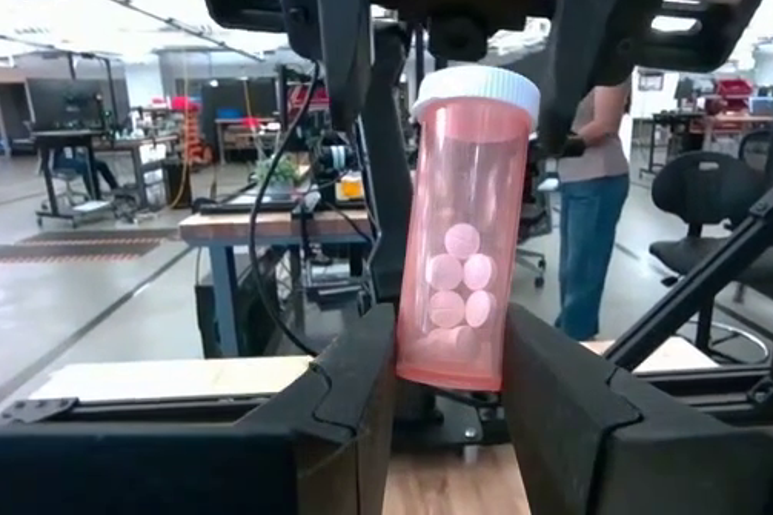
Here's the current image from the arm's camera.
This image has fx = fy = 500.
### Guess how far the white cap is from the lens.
around 0.115 metres

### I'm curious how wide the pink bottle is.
around 0.024 metres

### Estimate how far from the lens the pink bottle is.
around 0.114 metres

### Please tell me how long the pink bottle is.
around 0.073 metres

